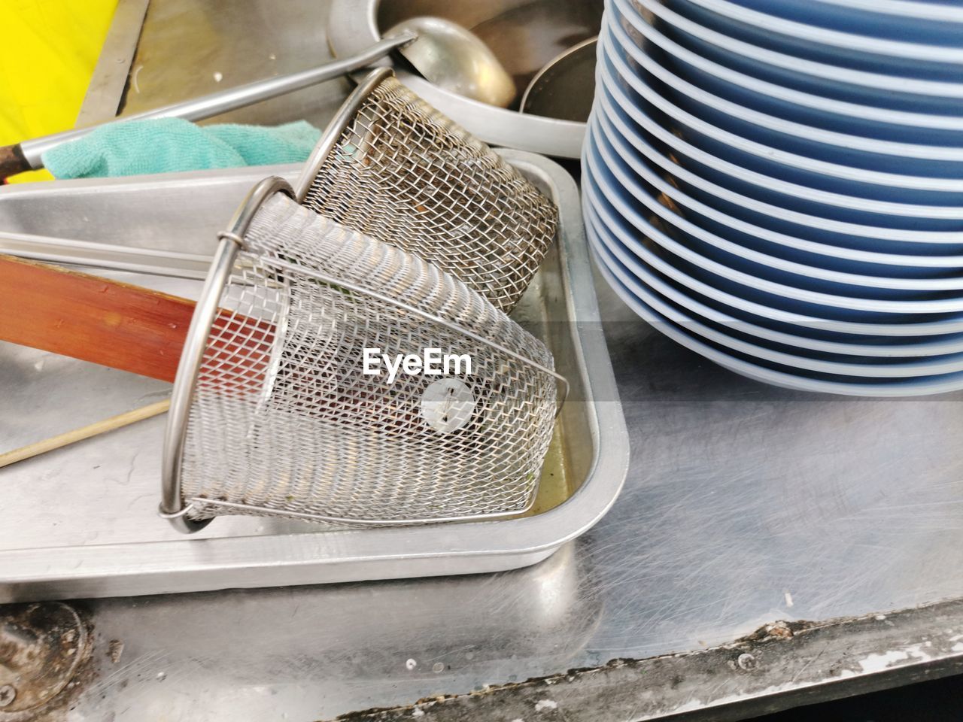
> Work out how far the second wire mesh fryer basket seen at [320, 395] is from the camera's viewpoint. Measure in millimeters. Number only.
307
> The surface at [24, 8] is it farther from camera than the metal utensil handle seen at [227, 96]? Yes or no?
yes
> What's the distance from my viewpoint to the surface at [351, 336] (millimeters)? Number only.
311
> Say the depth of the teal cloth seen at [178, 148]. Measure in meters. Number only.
0.448
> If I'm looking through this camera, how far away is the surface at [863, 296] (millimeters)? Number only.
293
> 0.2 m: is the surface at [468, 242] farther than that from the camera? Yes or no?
yes
